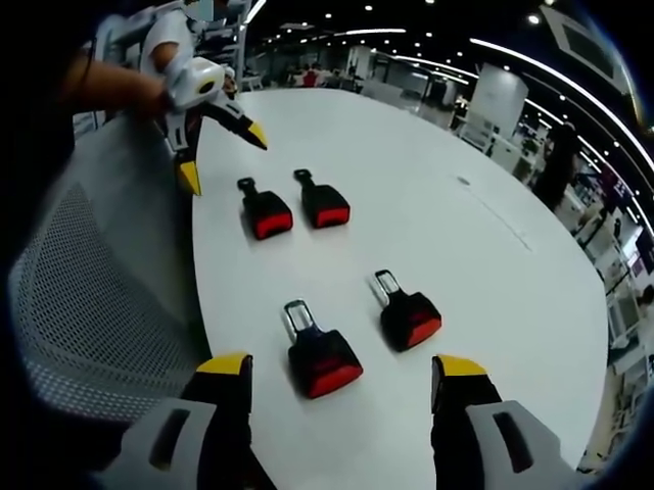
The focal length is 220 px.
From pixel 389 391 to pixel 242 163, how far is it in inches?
17.91

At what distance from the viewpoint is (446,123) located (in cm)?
340.8

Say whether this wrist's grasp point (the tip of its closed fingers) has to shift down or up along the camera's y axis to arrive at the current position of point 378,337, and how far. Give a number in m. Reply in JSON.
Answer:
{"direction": "down", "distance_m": 0.023}

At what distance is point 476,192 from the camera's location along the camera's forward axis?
48.1 cm

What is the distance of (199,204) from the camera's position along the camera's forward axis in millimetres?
298

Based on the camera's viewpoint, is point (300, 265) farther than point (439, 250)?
No

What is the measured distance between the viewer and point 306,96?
3.410 ft

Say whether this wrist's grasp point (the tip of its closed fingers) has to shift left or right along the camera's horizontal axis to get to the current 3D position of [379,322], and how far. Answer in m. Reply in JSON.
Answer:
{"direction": "right", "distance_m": 0.044}

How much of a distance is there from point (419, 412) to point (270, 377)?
0.145 meters

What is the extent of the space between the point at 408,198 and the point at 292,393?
0.362m

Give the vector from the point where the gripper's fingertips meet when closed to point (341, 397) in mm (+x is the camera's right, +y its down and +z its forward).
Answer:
(3, 66, 36)

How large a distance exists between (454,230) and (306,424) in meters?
0.363

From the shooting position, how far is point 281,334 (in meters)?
0.194

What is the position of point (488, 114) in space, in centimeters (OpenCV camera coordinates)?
(262.7, -234.9, 238.5)

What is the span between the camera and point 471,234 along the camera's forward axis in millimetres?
346

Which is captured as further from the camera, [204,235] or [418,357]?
[204,235]

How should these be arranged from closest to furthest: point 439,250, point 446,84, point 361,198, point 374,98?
point 439,250
point 361,198
point 374,98
point 446,84

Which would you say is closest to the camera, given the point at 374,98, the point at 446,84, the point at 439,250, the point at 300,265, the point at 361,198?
the point at 300,265

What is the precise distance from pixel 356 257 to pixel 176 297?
223 mm

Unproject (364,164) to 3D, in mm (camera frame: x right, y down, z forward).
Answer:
(68, -196, 447)

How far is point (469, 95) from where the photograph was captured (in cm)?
291.9

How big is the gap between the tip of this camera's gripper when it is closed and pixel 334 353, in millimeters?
42

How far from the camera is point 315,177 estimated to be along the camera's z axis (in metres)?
0.383

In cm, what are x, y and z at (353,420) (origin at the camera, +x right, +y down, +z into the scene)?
(1.7, 14.5, 14.8)

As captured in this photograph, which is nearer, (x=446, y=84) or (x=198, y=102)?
(x=198, y=102)

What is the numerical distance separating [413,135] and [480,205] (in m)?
0.454

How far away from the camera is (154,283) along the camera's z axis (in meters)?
0.170
